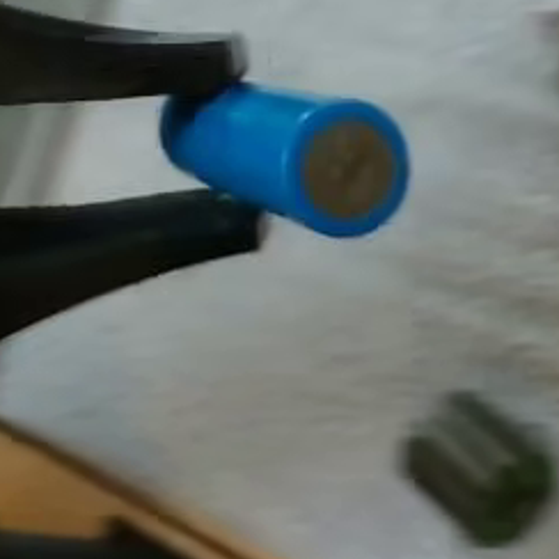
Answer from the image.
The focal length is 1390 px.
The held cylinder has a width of 1.7 centimeters.
